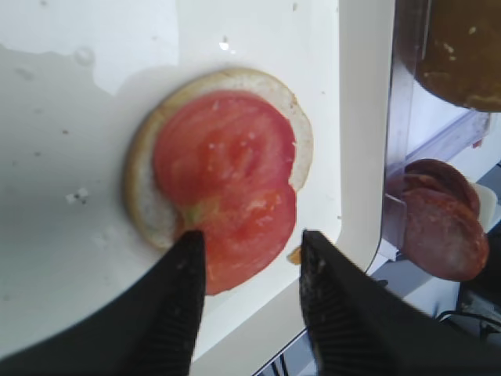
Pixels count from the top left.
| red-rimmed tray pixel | not in view |
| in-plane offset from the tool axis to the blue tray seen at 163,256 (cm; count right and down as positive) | no blue tray in this image |
| lateral move to align with the tray seen at 364,117 (cm; use signs: + is right) | 6 |
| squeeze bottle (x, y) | not found |
